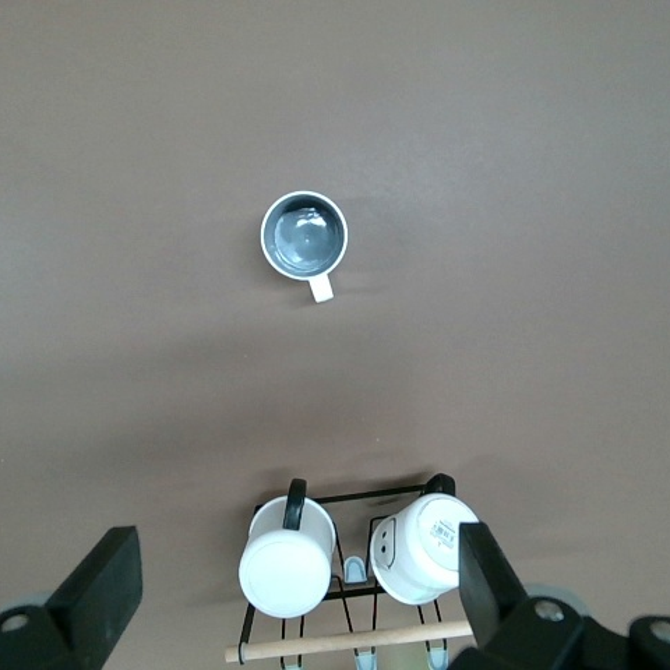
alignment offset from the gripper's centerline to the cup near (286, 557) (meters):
left 0.033 / down 0.189
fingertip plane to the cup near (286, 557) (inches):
13.0
